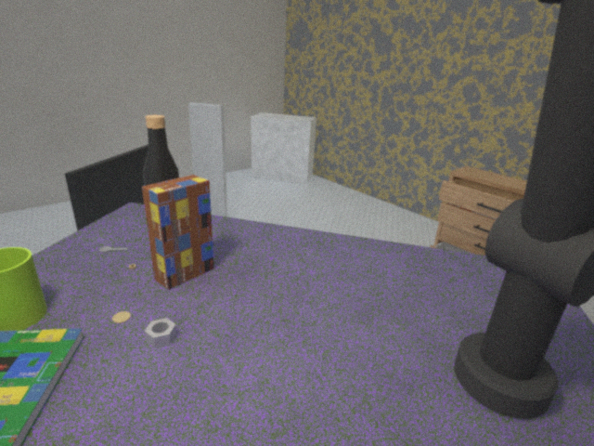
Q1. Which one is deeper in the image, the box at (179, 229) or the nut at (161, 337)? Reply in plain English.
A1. the box

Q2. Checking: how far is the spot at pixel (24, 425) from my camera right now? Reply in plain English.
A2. Around 34.3 cm.

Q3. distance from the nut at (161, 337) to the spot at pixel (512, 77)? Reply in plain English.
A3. Looks like 236.2 cm.

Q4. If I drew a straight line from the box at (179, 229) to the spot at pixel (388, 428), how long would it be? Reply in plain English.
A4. They're about 37.3 cm apart.

